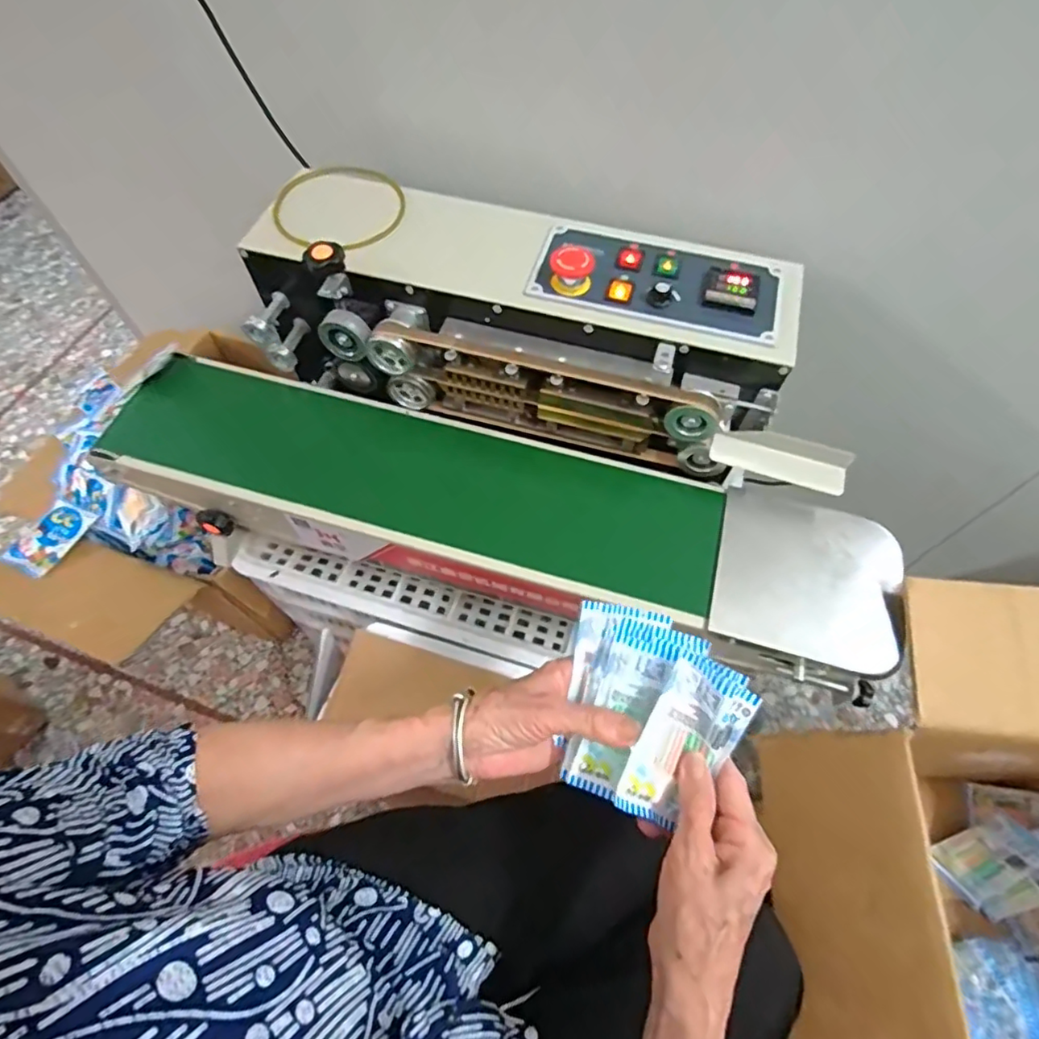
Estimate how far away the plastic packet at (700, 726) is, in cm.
34.8
